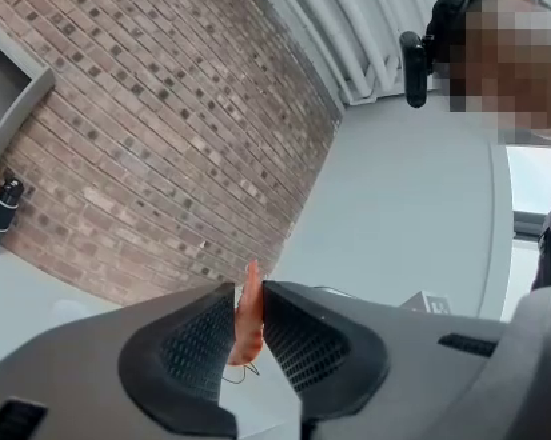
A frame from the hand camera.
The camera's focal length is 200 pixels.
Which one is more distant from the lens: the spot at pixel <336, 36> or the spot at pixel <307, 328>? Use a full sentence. When the spot at pixel <336, 36> and the spot at pixel <307, 328> are compared by camera distance, the farther is the spot at pixel <336, 36>.
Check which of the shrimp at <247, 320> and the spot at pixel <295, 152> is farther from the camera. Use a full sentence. Of the shrimp at <247, 320> and the spot at pixel <295, 152>, the more distant from the viewpoint is the spot at pixel <295, 152>.
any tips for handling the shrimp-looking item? Grip it gently around the thick middle so it doesn't get squashed or slip out.
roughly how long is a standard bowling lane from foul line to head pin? about 18 m (60 ft)
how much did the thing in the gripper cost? can't tell from a photo
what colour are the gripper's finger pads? black
